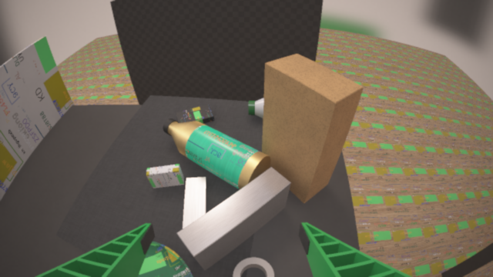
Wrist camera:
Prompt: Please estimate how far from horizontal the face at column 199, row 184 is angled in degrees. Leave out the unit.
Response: 0

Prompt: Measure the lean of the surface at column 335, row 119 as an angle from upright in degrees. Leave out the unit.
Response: 1

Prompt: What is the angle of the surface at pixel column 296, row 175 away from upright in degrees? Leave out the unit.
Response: 0

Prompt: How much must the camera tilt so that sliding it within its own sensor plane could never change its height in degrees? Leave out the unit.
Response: 46

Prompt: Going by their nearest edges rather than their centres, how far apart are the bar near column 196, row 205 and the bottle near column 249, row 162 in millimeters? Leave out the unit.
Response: 11

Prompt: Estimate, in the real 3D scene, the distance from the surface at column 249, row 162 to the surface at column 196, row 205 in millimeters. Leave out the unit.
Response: 102

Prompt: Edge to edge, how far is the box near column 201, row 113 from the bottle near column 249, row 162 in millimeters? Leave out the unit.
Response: 17

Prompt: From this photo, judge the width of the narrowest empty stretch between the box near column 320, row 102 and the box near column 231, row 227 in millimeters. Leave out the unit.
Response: 27

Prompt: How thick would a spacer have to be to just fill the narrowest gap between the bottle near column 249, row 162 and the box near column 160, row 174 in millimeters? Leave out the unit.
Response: 23

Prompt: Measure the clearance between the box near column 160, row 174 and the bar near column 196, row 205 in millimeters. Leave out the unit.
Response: 5

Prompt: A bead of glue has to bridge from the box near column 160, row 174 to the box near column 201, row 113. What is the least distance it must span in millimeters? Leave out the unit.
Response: 124

